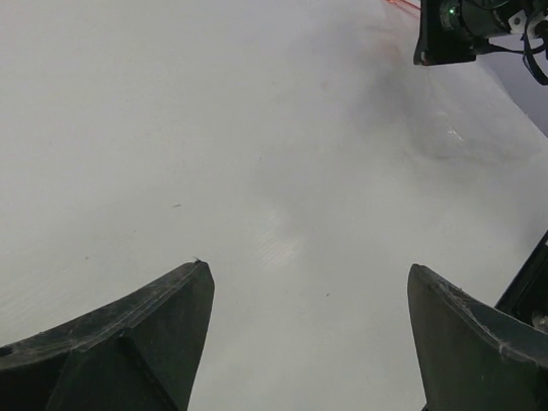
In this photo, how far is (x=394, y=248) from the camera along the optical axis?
1.609 ft

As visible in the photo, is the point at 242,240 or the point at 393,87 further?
the point at 393,87

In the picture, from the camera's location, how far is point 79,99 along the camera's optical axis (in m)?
0.45

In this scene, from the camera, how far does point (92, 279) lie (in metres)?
0.38

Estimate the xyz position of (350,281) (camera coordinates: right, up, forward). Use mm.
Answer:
(81, -80, 452)

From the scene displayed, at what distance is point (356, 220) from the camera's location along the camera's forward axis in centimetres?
49.1

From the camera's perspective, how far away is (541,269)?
537 mm

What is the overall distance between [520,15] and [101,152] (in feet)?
1.30

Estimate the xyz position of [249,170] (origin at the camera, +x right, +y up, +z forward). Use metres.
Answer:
(-0.024, 0.037, 0.477)

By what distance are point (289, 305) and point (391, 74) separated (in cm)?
39.6

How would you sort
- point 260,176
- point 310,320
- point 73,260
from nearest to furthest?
point 73,260 < point 310,320 < point 260,176

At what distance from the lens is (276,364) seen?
38.7 centimetres

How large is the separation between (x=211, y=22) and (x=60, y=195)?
0.29 m

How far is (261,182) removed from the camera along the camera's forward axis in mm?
474

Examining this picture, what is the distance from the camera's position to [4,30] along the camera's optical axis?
461mm

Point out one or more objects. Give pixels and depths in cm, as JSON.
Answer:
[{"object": "bag", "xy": [439, 111], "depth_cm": 63.5}]

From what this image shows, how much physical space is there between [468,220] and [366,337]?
23.4 cm

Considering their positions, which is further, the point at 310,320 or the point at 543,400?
the point at 310,320
